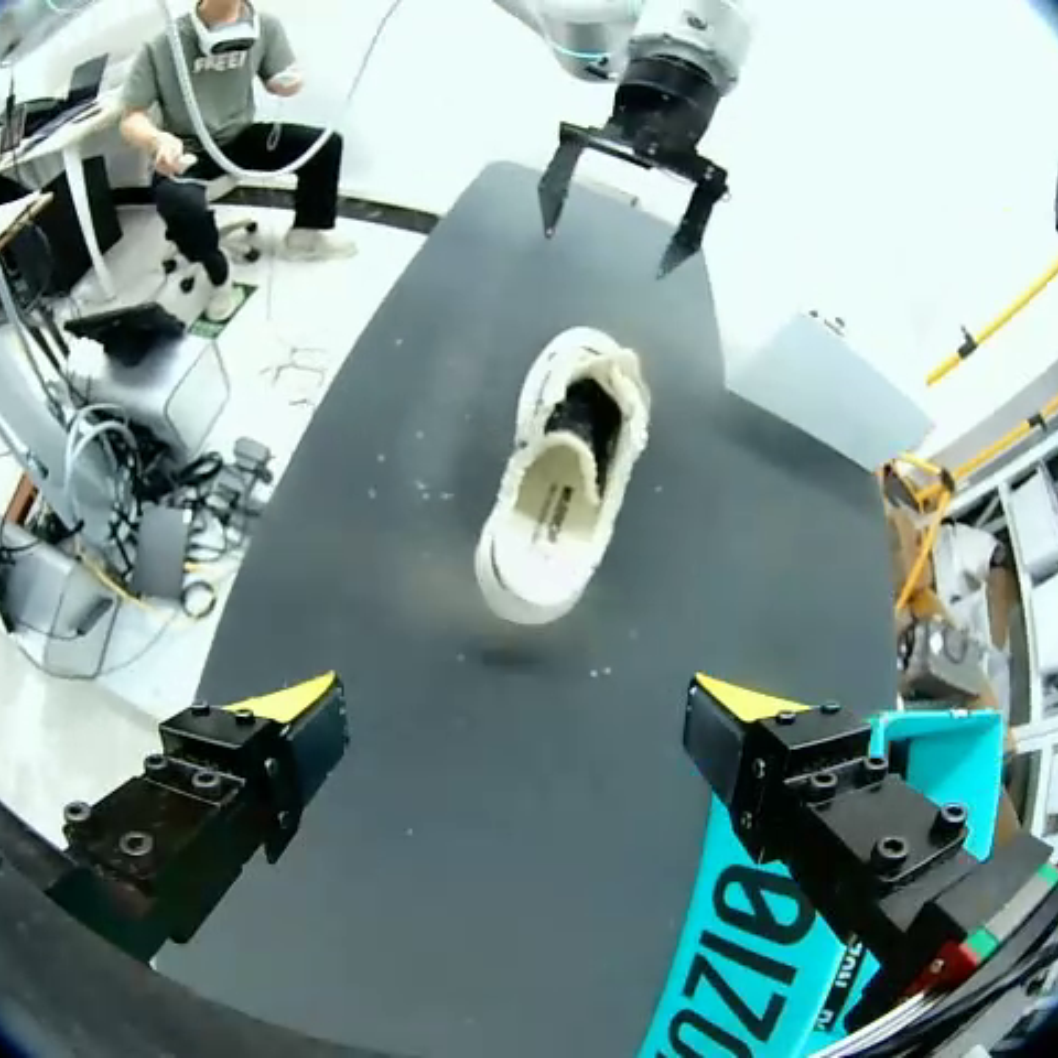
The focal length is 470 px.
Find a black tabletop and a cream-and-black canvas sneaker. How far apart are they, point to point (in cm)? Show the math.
Black tabletop: at (366, 620), depth ≈ 28.9 cm
Cream-and-black canvas sneaker: at (563, 472), depth ≈ 32.3 cm
Gap across the image ≈ 16.3 cm
Depth gap = 32.3 − 28.9 = 3.4 cm
Total distance = √(gap across the image² + depth gap²) = √(16.3² + 3.4²) = 16.7 cm
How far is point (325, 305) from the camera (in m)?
1.298
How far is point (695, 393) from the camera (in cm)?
47.1
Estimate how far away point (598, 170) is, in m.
0.990
